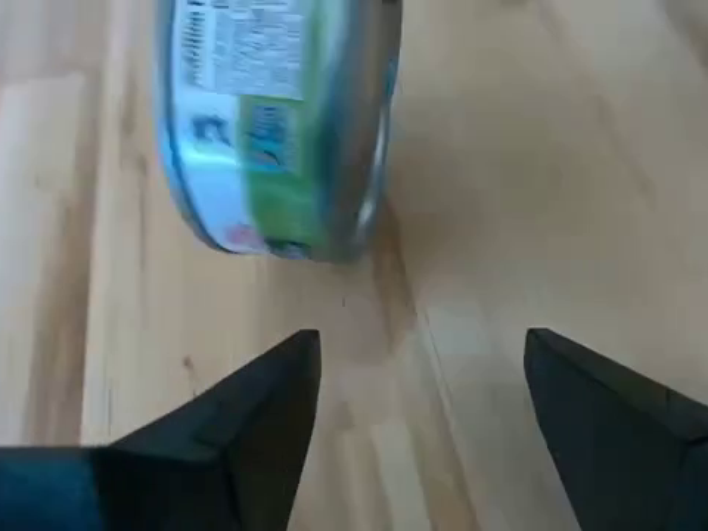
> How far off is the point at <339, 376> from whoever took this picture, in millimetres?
131 mm
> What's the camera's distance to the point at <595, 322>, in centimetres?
13 cm
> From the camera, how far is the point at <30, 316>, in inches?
6 in
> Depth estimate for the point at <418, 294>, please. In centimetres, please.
14 cm
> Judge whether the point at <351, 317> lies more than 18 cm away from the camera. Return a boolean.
False
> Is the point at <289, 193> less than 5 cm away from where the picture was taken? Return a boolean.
False
